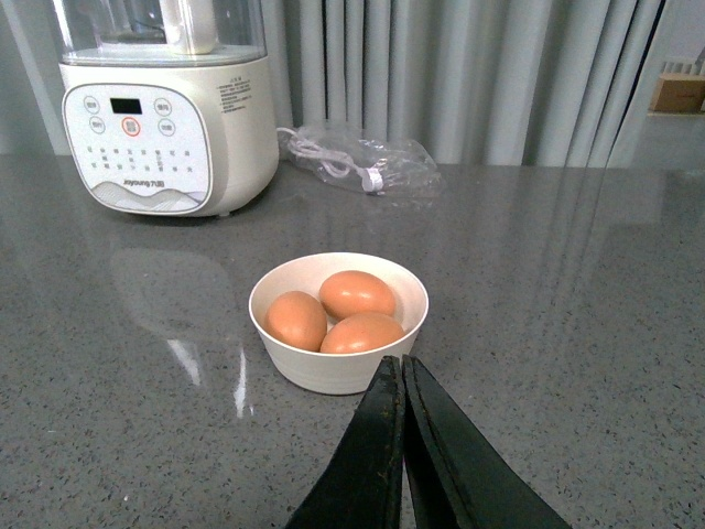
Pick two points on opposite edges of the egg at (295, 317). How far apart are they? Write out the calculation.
Physical size ≈ 4.3 cm
Edge pixels: (268, 306), (325, 331)
Size in pixels = √((325 - 268)² + (331 - 306)²) = 62 px
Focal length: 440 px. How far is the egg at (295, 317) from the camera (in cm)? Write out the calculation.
Distance from the camera = focal length · physical size / size in pixels = 440 · 4.3 / 62 = 30.5 cm
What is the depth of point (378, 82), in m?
0.641
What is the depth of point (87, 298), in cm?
37.2
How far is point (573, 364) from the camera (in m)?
0.305
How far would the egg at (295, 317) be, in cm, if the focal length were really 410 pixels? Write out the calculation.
Distance from the camera = focal length · physical size / size in pixels = 410 · 4.3 / 62 = 28.4 cm
